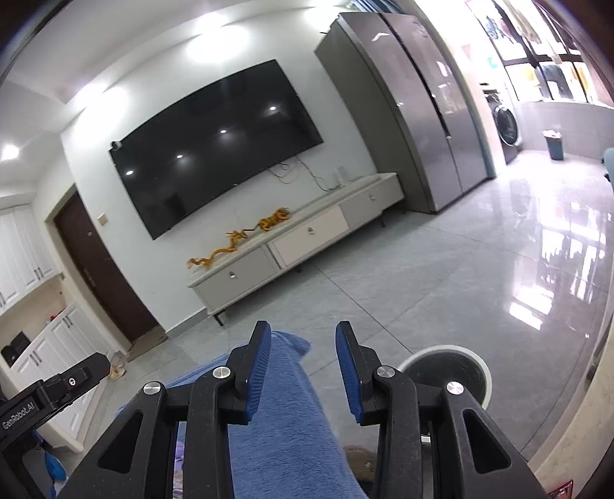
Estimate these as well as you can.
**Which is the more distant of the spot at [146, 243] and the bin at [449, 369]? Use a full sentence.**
In terms of distance to the camera, between the spot at [146, 243] and the bin at [449, 369] the larger belongs to the spot at [146, 243].

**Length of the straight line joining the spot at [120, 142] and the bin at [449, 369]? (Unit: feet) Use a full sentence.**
The real-world distance between the spot at [120, 142] and the bin at [449, 369] is approximately 7.6 feet.

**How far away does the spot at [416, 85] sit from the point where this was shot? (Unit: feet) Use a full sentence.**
The camera is separated from the spot at [416, 85] by 3.9 feet.

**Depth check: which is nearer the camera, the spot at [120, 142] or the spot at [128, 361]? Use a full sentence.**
For the spot at [120, 142] versus the spot at [128, 361], closer to the camera is the spot at [120, 142].

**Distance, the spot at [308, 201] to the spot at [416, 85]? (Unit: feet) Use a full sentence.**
Measured point to point, the spot at [308, 201] and the spot at [416, 85] are 4.4 feet apart.

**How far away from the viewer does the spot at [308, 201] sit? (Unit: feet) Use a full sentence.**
The camera sees the spot at [308, 201] at a depth of 6.2 feet.

